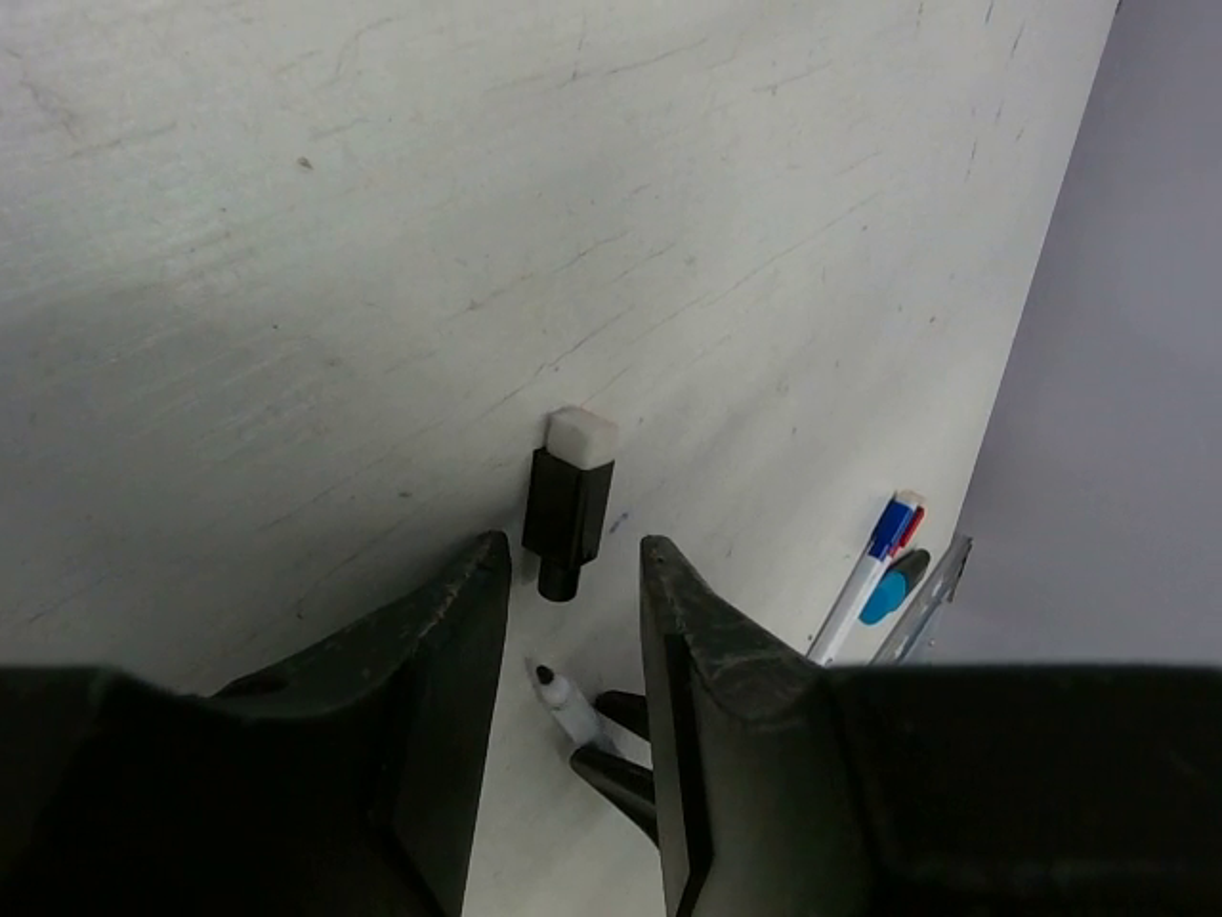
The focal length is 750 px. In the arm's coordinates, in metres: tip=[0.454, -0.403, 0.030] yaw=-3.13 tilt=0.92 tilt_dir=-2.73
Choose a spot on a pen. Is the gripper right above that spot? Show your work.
Pen: pixel (902, 516)
Going straight down, the gripper lands at: (557, 543)
Gap right in the image ~ 0.265 m
Gap up in the image ~ -0.144 m (measured in the arm's xy plane; from this camera angle, the point appears above the landing spot)
Image right, in the arm's axes = (cos(yaw), sin(yaw)) = (cos(-3.13), sin(-3.13)) = (-1.000, -0.012)
Image up, in the arm's axes = (-sin(yaw), cos(yaw)) = (0.012, -1.000)
Move = gap right * image right + gap up * image up = 0.265 * (-1.000, -0.012) + (-0.144) * (0.012, -1.000) = (-0.267, 0.141) m
New position = tip + move = (0.454, -0.403) + (-0.267, 0.141) = (0.187, -0.262) m
Distance to move = sqrt((-0.267)**2 + 0.141**2) = 0.302 m
Lined up (within 0.02 m)? 0.302 >= 0.02, so no
